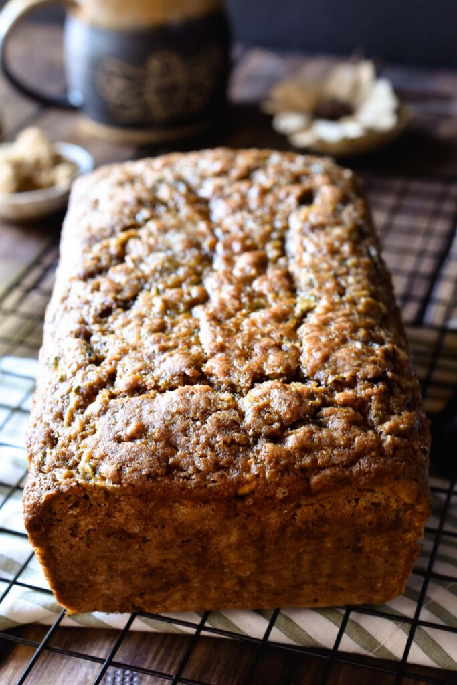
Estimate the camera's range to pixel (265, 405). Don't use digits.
Thirty-nine centimetres
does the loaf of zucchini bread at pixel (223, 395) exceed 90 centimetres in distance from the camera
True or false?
False
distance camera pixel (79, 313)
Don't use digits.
Forty-two centimetres
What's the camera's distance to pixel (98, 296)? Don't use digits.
Forty-two centimetres
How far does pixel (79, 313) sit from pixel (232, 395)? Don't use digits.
Seven centimetres
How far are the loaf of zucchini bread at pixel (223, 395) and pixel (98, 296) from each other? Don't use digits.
Seven centimetres
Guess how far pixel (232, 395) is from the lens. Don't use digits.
Thirty-nine centimetres
